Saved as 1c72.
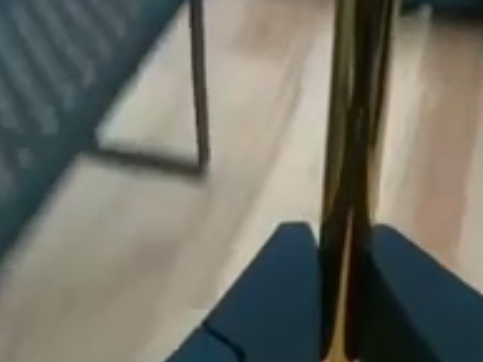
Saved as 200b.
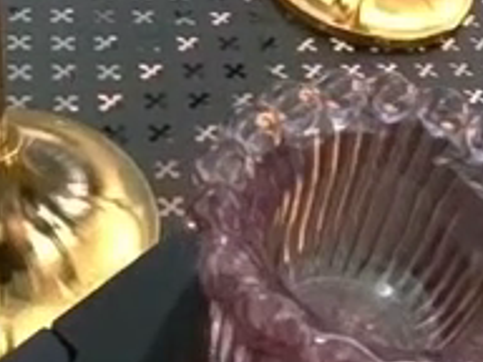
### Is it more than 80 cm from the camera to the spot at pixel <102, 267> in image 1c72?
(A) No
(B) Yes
A

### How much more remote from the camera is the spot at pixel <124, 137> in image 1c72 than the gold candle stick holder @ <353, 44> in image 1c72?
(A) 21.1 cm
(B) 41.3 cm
B

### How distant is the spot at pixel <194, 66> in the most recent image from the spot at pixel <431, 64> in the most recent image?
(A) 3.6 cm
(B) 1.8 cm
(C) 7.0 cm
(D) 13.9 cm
C

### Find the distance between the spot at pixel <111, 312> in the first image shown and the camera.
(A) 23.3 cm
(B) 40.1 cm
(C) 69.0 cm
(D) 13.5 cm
B

